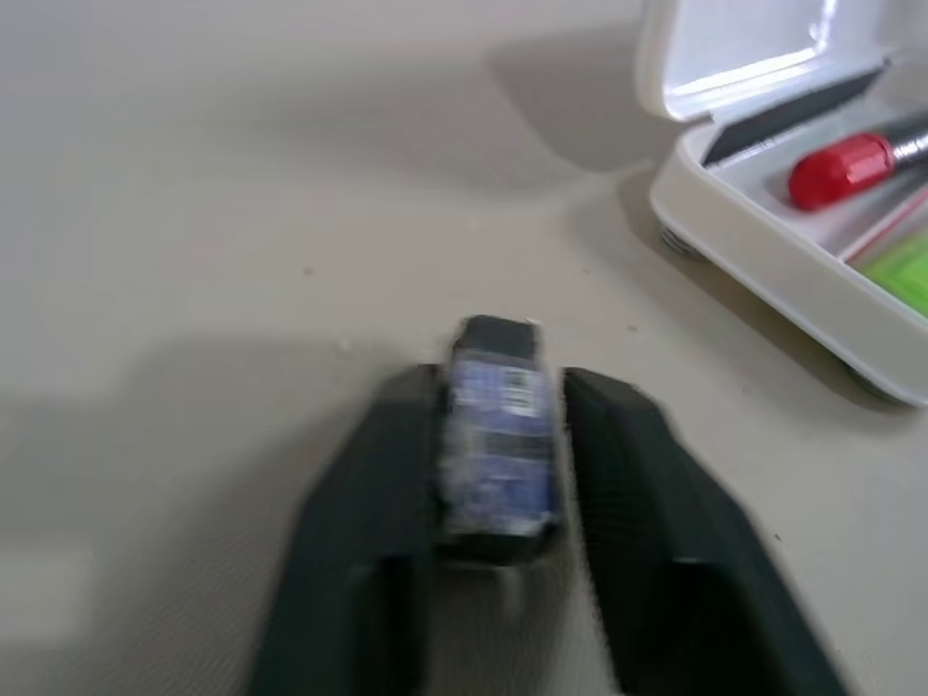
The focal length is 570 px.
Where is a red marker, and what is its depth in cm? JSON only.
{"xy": [862, 160], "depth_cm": 16.0}
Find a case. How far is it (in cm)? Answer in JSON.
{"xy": [780, 79], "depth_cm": 16.8}
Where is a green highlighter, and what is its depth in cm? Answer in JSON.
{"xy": [901, 271], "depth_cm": 13.4}
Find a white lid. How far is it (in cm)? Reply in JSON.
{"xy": [719, 58], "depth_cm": 15.0}
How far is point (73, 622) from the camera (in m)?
0.080
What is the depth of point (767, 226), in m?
0.125
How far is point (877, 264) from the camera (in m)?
0.139
